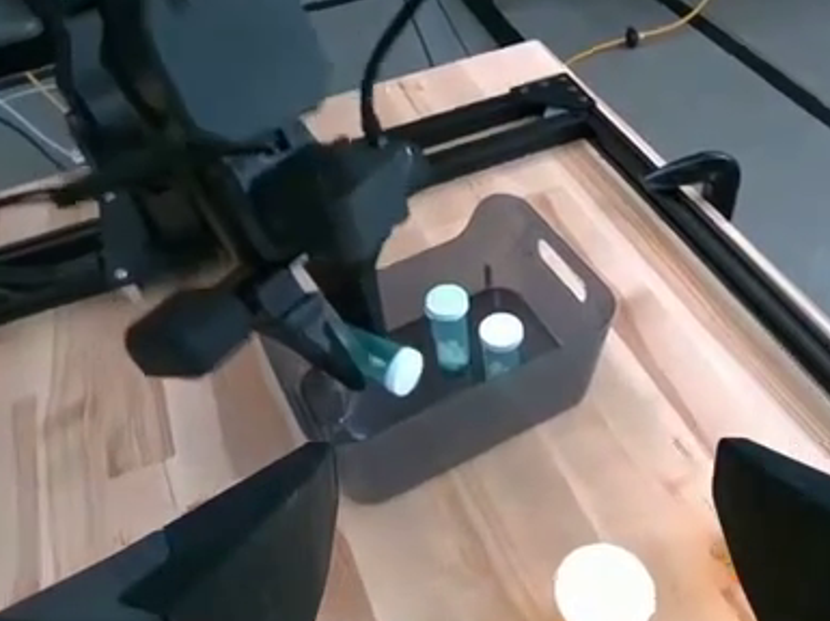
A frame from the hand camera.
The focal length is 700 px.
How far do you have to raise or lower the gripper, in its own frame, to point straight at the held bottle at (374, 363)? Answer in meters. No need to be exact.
Down 0.08 meters.
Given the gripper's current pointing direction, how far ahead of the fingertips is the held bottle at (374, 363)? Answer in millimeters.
230 millimeters.
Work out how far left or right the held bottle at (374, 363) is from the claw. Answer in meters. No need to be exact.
Left 0.06 meters.
